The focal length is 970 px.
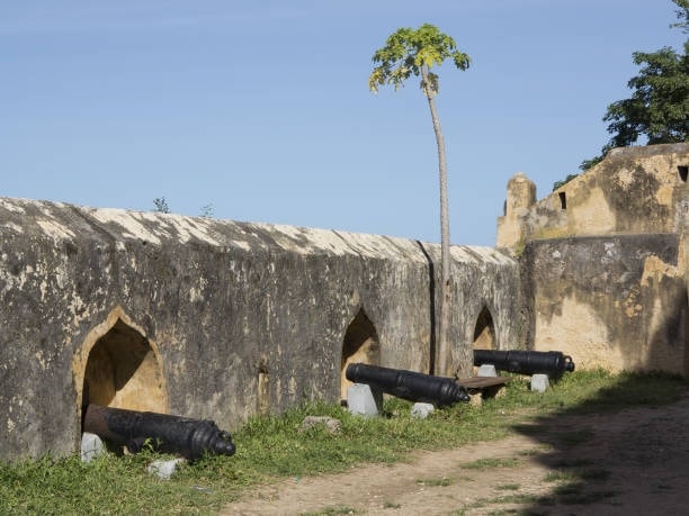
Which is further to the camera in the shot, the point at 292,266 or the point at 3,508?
the point at 292,266

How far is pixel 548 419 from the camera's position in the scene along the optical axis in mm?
11719

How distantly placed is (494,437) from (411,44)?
5934 millimetres

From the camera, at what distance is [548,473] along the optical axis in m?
8.27

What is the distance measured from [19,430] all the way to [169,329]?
1887mm

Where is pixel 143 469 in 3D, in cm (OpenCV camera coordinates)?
(-157, 166, 759)

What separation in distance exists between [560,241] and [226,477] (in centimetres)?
998

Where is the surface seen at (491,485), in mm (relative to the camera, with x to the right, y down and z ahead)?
(1203, 1862, 7945)

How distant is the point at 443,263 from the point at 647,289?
3.79m

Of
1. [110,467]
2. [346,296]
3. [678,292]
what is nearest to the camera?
[110,467]

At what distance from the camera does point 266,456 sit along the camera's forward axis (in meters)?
8.46

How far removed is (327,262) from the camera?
11.2m

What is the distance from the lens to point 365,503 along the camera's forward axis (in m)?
7.25

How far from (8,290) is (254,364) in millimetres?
3376

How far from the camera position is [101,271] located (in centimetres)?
791

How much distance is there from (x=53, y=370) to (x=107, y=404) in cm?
153

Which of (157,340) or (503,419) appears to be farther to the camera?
(503,419)

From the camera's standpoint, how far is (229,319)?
9.52 m

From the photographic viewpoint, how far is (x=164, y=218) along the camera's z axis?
9258 millimetres

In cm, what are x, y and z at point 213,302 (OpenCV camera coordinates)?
(-126, 43, 930)

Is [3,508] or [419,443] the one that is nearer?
[3,508]

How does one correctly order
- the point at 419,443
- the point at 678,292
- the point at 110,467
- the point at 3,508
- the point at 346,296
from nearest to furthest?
the point at 3,508, the point at 110,467, the point at 419,443, the point at 346,296, the point at 678,292

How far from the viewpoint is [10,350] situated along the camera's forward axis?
706 centimetres
